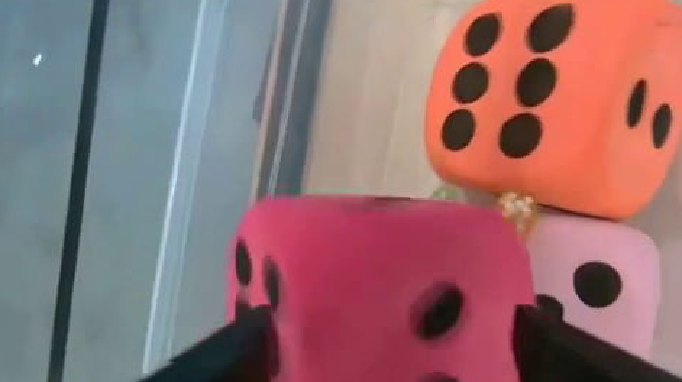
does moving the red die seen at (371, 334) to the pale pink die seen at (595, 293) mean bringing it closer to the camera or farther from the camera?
farther
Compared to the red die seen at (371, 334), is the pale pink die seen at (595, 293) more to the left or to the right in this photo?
right
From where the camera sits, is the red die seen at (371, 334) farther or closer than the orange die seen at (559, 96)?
closer
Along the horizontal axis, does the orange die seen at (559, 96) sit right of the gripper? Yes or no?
yes
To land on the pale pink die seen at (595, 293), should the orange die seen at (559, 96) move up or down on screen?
down
